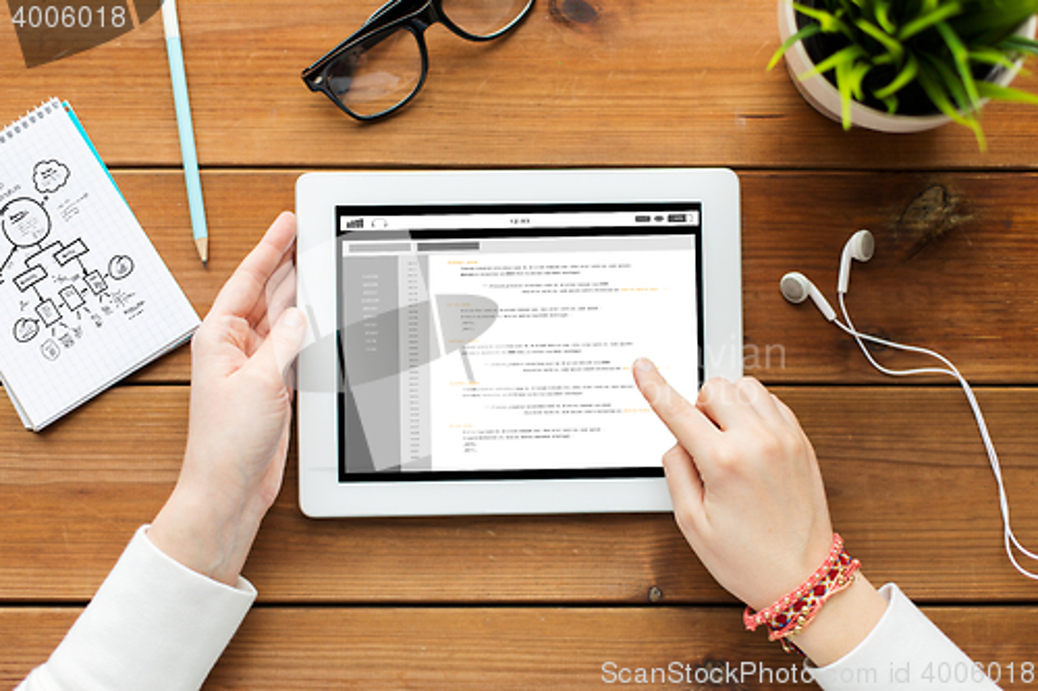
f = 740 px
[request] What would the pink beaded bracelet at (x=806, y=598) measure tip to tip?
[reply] 2.5 inches
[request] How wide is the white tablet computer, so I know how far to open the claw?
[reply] 9.7 inches
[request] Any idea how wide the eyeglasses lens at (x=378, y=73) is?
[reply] 2.2 inches
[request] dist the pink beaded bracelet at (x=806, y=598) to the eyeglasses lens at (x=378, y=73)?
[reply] 14.3 inches
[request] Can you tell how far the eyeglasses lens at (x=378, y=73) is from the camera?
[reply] 16.7 inches
